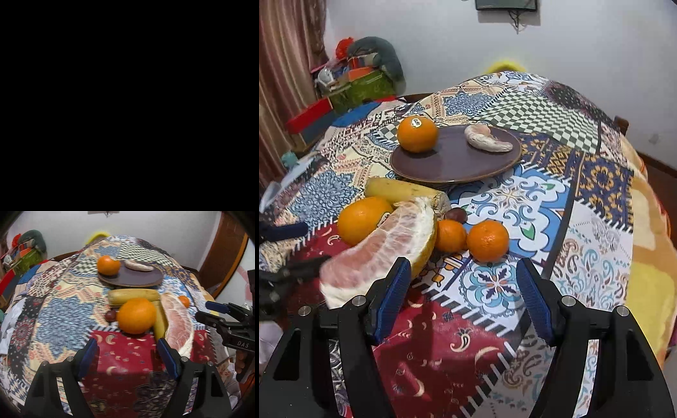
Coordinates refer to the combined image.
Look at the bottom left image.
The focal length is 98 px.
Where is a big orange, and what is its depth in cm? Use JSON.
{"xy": [136, 315], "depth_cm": 13.5}
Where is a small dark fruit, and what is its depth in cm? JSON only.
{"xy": [110, 315], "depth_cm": 16.8}
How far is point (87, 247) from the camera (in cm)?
47.1
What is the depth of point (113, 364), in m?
0.120
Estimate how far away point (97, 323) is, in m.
0.165
